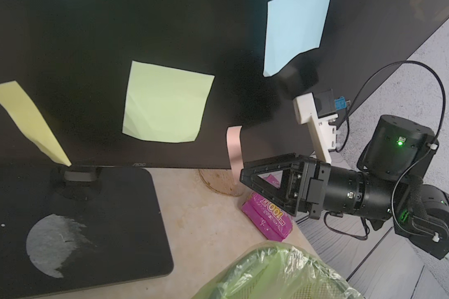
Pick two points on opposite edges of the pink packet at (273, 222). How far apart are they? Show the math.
Physical size ~ 12.8 cm
Edges: (248, 199), (287, 235)
Size in the image = sqrt((287 - 248)**2 + (235 - 199)**2) = 53 px
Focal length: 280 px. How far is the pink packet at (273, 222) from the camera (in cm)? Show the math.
Distance from the camera = focal length * physical size / size in the image = 280 * 12.8 / 53 = 67.6 cm
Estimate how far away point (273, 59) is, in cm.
27.8
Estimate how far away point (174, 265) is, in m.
0.48
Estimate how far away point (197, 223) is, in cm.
56.6
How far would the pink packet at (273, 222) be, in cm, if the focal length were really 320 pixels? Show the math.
Distance from the camera = focal length * physical size / size in the image = 320 * 12.8 / 53 = 77.3 cm
